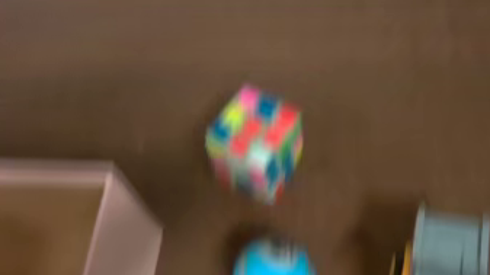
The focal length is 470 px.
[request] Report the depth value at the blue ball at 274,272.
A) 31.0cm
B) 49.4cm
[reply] A) 31.0cm
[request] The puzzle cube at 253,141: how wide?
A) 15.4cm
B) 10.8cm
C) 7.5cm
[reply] C) 7.5cm
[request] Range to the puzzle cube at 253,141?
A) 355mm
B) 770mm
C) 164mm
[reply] A) 355mm
